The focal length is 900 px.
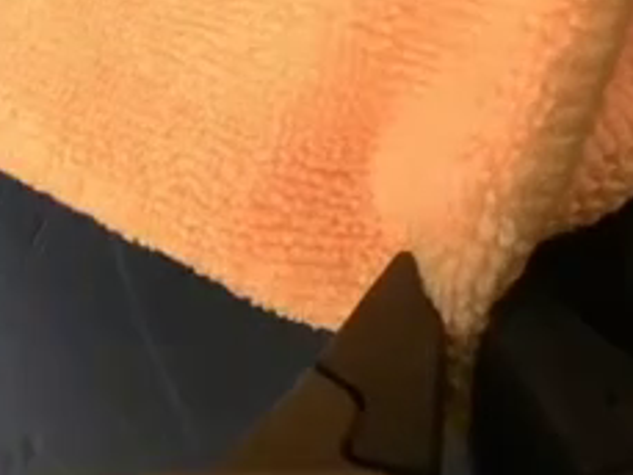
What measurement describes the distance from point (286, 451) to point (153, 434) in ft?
0.267

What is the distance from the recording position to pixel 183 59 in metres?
0.120

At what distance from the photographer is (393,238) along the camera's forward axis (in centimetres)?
10.5

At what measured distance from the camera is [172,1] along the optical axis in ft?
0.397

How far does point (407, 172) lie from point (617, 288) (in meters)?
0.028

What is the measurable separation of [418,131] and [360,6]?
0.018 metres

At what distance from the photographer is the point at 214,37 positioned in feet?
0.387

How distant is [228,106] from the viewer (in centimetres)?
11.7

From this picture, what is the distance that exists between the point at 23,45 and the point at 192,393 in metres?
0.058

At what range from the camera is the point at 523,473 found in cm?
7.6

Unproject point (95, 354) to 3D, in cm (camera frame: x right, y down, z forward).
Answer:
(-3.4, 1.8, 14.5)

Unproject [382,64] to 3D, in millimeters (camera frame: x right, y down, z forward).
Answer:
(8, -21, 106)

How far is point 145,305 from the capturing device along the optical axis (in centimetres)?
13.9

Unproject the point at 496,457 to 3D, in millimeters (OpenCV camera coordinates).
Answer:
(17, 20, 85)

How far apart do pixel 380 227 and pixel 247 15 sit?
3.3cm

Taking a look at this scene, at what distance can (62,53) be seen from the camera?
0.131m

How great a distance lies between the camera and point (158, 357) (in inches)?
5.45
